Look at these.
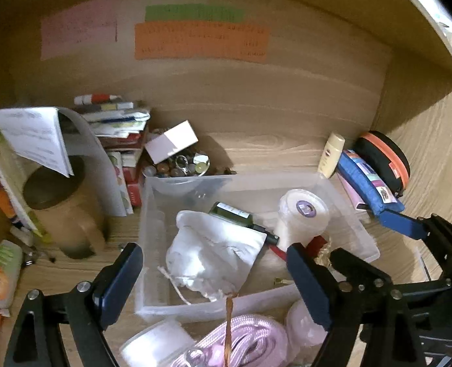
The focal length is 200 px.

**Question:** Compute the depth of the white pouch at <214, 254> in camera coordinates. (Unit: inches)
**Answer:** 7.4 inches

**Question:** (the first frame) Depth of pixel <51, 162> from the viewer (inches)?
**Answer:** 5.3 inches

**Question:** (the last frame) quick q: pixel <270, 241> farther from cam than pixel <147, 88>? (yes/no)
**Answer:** no

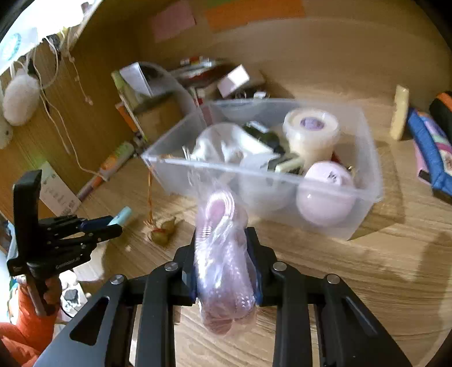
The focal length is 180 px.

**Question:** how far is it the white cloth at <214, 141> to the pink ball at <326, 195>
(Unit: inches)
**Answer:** 6.3 inches

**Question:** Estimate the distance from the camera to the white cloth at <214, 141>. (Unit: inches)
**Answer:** 9.2 inches

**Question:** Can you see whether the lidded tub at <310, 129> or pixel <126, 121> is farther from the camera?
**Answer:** pixel <126, 121>

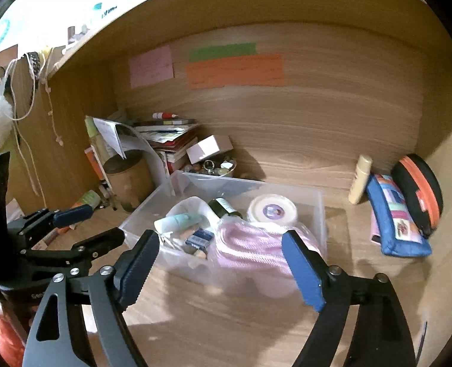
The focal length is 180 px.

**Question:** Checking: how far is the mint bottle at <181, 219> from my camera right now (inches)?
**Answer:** 9.7 inches

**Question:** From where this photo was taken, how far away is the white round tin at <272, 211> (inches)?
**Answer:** 9.3 inches

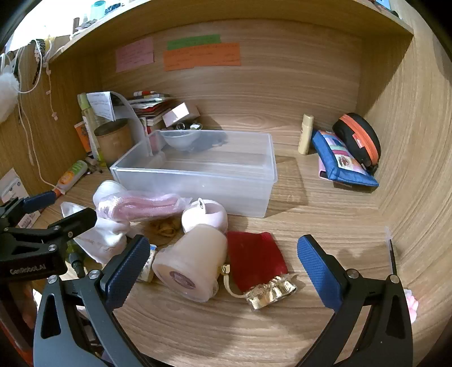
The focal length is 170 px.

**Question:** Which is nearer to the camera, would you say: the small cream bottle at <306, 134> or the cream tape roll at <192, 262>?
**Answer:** the cream tape roll

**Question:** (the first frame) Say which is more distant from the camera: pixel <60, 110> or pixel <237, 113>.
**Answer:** pixel <237, 113>

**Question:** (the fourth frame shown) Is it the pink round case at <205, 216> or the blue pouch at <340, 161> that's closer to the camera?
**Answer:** the pink round case

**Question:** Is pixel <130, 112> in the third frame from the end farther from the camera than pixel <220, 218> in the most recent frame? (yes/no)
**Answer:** yes

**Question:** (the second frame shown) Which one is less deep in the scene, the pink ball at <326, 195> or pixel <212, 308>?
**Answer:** pixel <212, 308>

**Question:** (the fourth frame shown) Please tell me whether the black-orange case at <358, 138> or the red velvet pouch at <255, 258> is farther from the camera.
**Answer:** the black-orange case

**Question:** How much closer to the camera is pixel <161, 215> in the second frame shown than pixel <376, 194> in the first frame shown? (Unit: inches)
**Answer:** 2.1 inches

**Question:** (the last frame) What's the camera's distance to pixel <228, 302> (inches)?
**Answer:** 6.3 inches

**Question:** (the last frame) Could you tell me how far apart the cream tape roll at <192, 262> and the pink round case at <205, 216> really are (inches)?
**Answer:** 3.1 inches

